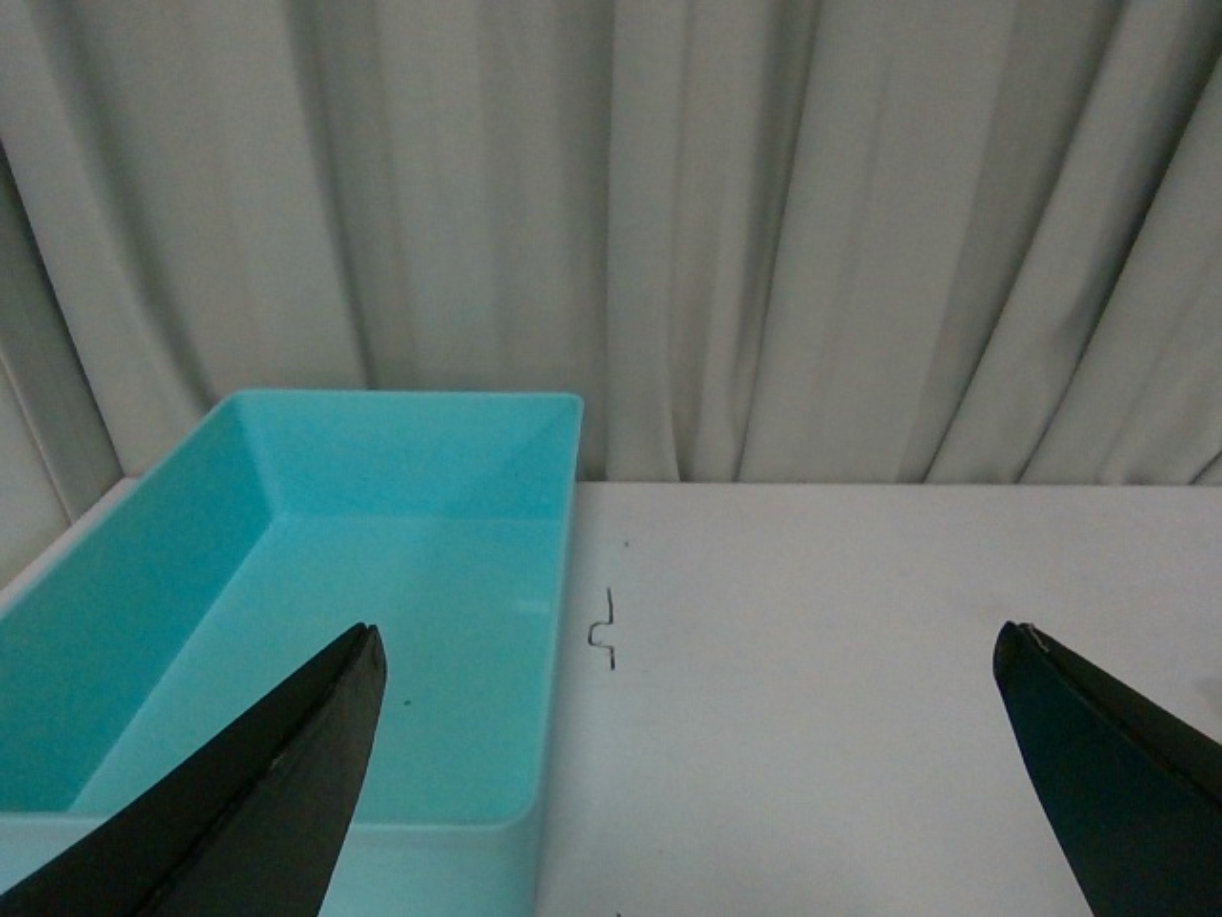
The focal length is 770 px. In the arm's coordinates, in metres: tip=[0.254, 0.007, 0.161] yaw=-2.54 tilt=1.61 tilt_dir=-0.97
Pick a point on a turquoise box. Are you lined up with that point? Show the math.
Turquoise box: at (289, 650)
Spot straight below the gripper: below the image
Gap right in the image ≈ -0.192 m
Gap up in the image ≈ 0.268 m
Image right, in the arm's axes = (cos(yaw), sin(yaw)) = (cos(-2.54), sin(-2.54)) = (-0.824, -0.566)
Image up, in the arm's axes = (-sin(yaw), cos(yaw)) = (0.566, -0.824)
Move = gap right × image right + gap up × image up = -0.192 × (-0.824, -0.566) + 0.268 × (0.566, -0.824) = (0.310, -0.112) m
Goal = tip + move = (0.254, 0.007) + (0.310, -0.112) = (0.564, -0.105) m
Distance to move = √(0.310² + (-0.112)²) = 0.330 m
Lined up (within 0.02 m)? 0.330 ≥ 0.02, so no
